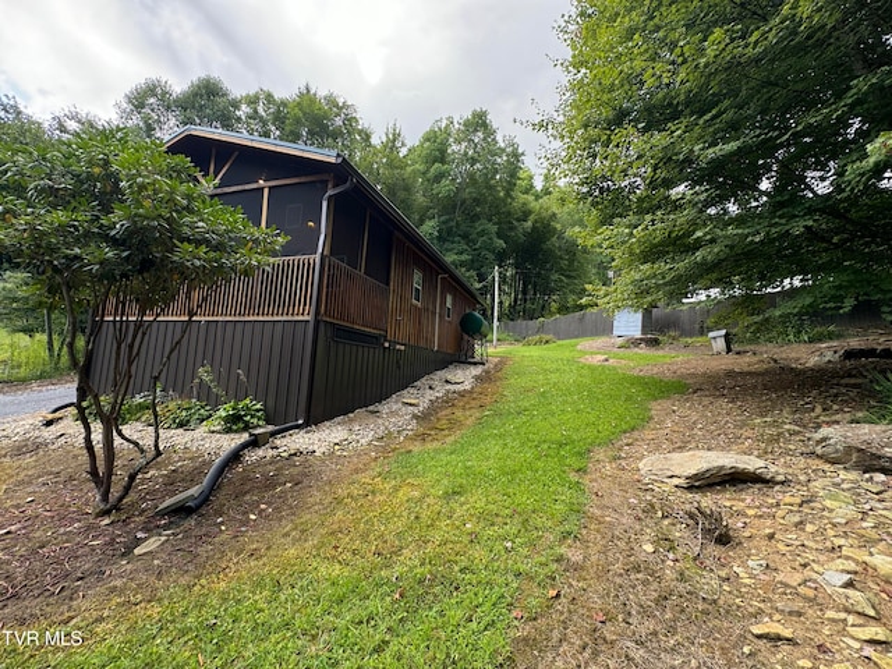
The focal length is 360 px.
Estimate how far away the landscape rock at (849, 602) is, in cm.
188.7
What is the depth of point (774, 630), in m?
1.764
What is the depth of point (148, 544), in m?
2.805
